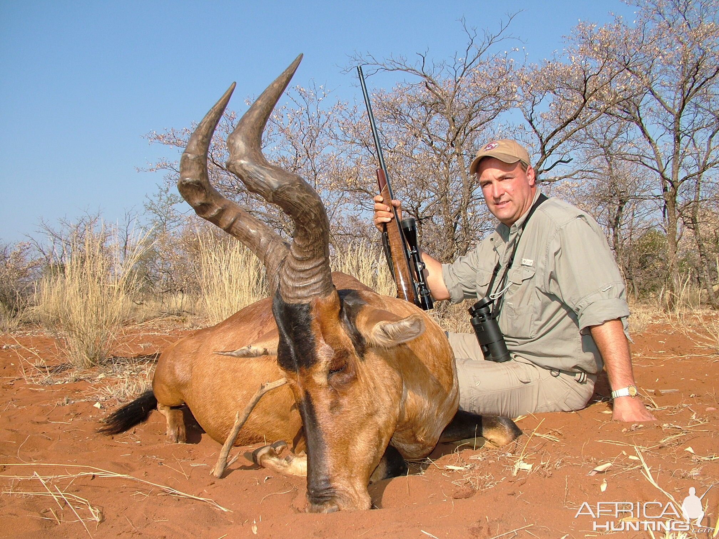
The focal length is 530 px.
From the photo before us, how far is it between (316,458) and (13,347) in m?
7.50

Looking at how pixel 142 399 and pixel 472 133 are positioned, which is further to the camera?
pixel 472 133

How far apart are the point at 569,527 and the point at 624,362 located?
1845 millimetres

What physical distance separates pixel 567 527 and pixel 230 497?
6.09 feet

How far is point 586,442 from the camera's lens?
135 inches

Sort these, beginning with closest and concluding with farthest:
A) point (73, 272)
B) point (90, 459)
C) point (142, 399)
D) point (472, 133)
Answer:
point (90, 459), point (142, 399), point (73, 272), point (472, 133)

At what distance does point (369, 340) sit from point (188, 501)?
136 cm

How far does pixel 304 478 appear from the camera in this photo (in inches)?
135

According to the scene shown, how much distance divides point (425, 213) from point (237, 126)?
11.8m

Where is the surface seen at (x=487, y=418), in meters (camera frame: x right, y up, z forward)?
(0.94, -1.10, 3.92)

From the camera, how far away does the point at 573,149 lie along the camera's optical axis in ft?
48.8

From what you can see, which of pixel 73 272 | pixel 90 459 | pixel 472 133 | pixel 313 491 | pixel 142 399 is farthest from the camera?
pixel 472 133

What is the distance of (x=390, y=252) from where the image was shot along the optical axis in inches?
211

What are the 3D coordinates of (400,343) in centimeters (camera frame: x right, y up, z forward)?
(23, -41, 293)

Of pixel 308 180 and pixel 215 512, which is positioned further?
pixel 308 180

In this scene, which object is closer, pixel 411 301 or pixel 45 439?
pixel 45 439

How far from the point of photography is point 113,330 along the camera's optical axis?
7375mm

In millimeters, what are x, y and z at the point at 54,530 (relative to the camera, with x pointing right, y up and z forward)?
(-1489, -1276, 2592)

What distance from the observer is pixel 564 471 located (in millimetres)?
2818

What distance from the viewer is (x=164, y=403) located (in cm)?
506

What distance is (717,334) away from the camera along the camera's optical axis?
260 inches

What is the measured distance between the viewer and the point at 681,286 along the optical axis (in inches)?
561

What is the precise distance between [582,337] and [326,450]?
2.46m
